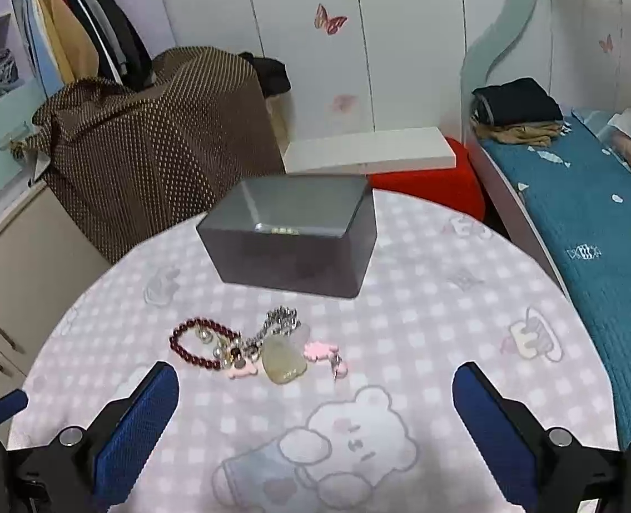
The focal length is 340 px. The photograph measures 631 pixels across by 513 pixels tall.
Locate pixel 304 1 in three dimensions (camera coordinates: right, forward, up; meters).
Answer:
(-0.041, 1.024, 0.951)

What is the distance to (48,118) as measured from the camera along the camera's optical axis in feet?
2.239

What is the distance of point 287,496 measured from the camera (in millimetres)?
175

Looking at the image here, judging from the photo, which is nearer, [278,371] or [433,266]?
[278,371]

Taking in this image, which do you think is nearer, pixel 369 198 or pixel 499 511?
pixel 499 511

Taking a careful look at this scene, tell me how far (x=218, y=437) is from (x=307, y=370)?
0.083m

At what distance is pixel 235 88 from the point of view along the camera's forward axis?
836 millimetres

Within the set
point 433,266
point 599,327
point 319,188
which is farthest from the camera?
point 599,327

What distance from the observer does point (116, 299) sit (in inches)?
13.90

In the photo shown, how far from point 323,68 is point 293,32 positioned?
188mm

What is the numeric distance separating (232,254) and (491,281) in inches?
9.07

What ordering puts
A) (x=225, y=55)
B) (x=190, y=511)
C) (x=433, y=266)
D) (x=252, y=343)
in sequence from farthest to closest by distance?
(x=225, y=55), (x=433, y=266), (x=252, y=343), (x=190, y=511)

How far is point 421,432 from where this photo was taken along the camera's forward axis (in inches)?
7.53

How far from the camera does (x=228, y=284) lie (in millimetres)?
335

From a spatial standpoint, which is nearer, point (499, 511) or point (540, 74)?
point (499, 511)

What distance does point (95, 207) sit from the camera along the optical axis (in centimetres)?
80.9

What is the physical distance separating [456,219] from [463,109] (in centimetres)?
113.8

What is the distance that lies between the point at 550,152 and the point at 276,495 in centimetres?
123.9

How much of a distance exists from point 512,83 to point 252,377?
52.90 inches

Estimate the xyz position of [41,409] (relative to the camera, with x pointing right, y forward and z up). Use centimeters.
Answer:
(-28.6, 24.5, -15.5)

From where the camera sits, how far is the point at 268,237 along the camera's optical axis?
27.2 centimetres

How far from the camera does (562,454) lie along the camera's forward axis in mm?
53

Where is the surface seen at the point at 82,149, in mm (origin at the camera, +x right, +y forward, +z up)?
(-580, 682, 273)
